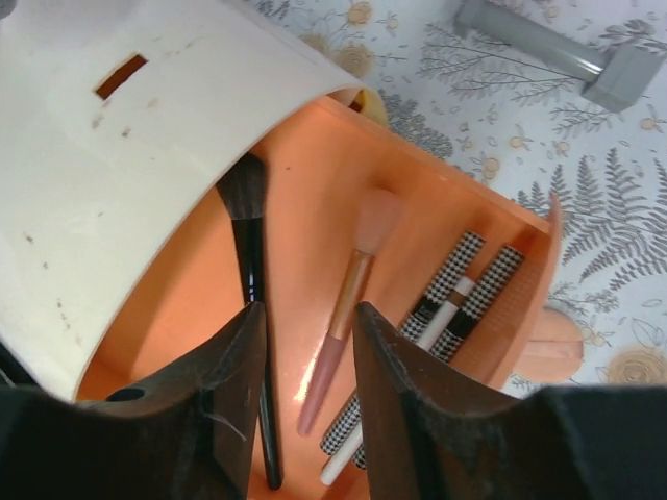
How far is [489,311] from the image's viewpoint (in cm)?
20.0

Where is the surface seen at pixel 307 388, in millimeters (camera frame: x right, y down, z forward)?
(-13, 69, 224)

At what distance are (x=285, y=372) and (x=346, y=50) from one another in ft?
0.911

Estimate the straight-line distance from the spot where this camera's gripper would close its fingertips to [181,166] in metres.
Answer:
0.065

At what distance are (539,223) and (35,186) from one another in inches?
7.42

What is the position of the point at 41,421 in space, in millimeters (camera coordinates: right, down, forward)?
(-22, 13, 33)

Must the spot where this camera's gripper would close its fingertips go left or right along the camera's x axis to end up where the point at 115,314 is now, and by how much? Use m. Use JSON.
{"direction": "left", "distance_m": 0.068}

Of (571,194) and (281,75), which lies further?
(571,194)

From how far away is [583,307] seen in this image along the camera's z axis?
0.357m

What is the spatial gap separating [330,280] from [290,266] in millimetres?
21

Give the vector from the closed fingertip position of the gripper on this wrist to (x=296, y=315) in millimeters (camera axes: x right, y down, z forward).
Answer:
(-10, 12, 71)

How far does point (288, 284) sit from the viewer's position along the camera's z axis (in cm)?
21.8

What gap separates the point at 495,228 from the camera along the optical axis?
202 millimetres

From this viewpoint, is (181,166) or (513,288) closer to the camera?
(181,166)

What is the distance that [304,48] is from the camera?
0.203 metres

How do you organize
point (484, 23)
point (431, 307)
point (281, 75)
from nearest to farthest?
point (281, 75) → point (431, 307) → point (484, 23)

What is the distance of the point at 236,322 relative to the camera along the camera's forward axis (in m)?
0.120

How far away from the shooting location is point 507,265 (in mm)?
199

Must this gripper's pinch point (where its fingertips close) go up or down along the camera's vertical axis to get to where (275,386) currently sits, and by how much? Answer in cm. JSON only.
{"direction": "down", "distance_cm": 4.9}

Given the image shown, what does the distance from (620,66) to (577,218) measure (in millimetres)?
108

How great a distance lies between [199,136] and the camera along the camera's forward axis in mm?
154

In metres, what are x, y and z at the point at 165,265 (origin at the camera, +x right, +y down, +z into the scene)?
(-0.085, 0.008, 0.221)

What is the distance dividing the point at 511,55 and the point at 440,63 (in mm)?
52

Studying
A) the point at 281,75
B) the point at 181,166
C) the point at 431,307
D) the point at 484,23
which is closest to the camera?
the point at 181,166

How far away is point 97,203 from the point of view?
0.154 meters
